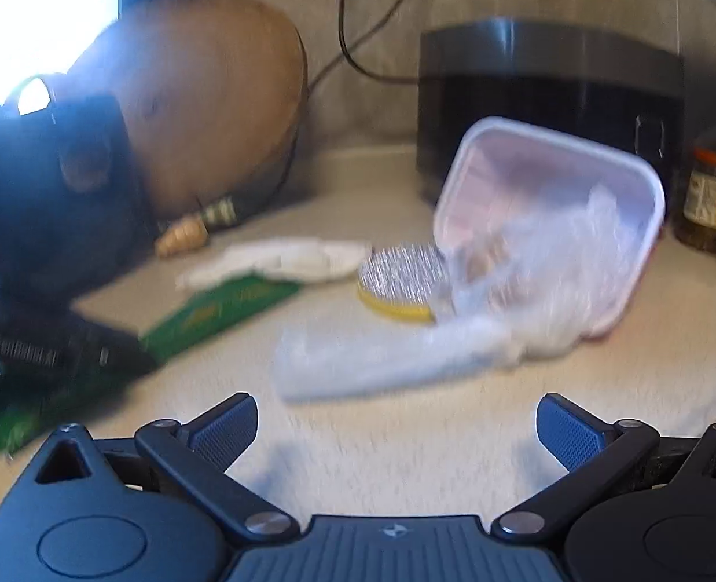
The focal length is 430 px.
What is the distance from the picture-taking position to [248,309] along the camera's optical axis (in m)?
0.309

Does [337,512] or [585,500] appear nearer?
[585,500]

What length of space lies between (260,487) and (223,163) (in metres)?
0.409

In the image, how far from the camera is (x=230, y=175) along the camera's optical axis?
1.593 feet

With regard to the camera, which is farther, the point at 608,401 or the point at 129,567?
the point at 608,401

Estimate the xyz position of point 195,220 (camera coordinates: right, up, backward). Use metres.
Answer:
(-0.177, 0.076, -0.444)

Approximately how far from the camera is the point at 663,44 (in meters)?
0.404

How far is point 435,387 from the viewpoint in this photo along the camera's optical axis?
22.4 centimetres

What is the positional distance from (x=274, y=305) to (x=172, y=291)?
0.357ft

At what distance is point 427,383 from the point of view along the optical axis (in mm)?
227

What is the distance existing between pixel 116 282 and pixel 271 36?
1.119ft

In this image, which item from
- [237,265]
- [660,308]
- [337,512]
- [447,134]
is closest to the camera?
[337,512]

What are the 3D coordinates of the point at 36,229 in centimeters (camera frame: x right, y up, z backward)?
(-28.2, 5.4, -29.7)

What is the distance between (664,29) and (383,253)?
0.504 meters

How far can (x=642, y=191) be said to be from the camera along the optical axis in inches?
8.23

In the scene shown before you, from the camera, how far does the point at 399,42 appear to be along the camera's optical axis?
23.37 inches

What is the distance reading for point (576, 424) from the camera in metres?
0.100

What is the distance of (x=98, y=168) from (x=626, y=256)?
16.48 inches

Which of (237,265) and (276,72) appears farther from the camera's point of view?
(276,72)

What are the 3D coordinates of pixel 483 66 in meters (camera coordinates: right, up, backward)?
(0.115, 0.216, -0.362)

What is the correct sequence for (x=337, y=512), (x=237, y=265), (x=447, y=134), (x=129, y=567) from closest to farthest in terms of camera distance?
1. (x=129, y=567)
2. (x=337, y=512)
3. (x=237, y=265)
4. (x=447, y=134)

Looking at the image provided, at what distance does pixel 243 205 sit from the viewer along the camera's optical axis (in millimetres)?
513

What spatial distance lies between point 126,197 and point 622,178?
0.423 metres
